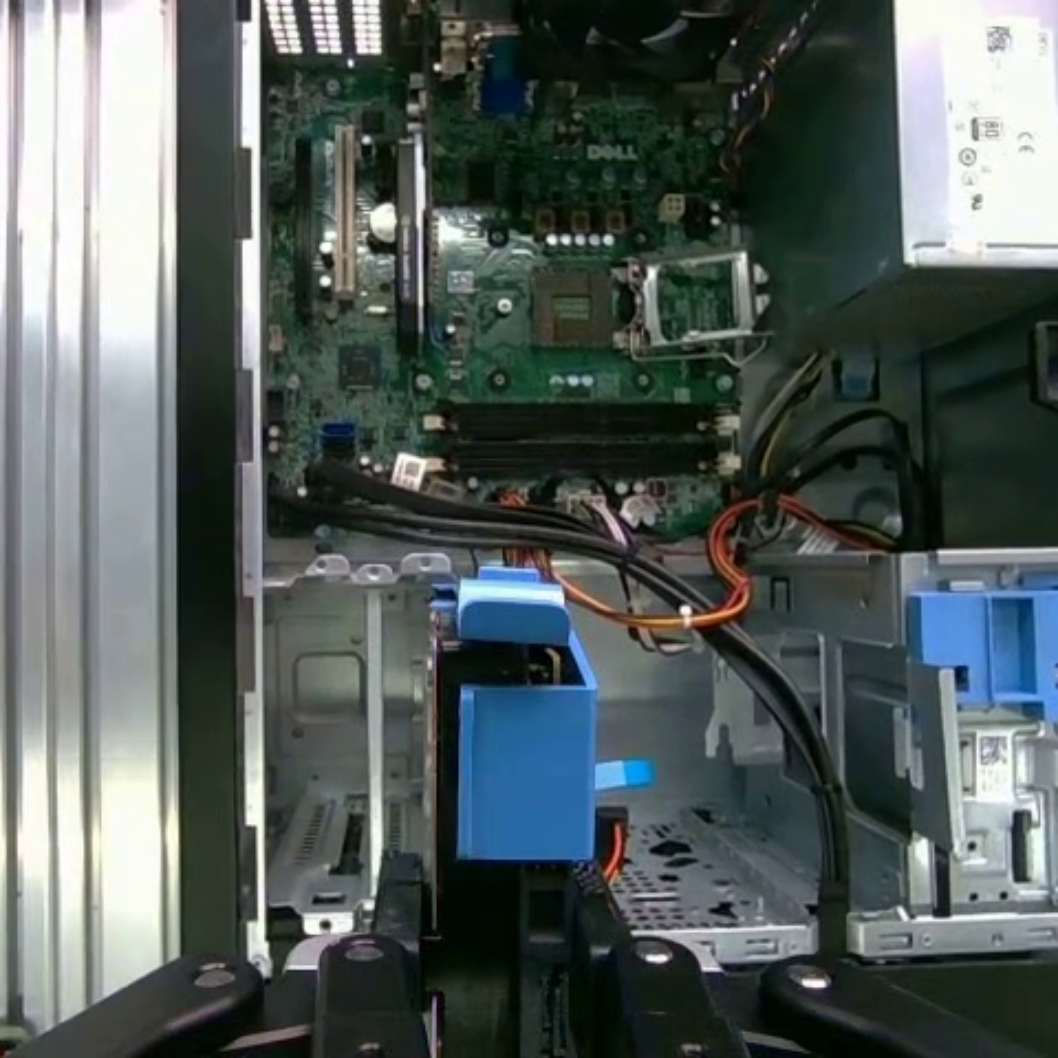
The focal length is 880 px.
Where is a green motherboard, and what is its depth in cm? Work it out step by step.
Position in the image: (545, 364)
Edges: (500, 489), (504, 54)
Size in the image = sqrt((504 - 500)**2 + (489 - 54)**2) = 435 px
Physical size ~ 21.5 cm
Depth = focal length * physical size / size in the image = 880 * 21.5 / 435 = 43.5 cm
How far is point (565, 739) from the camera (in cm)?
12.0
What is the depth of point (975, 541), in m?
0.428
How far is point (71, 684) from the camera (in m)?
0.450
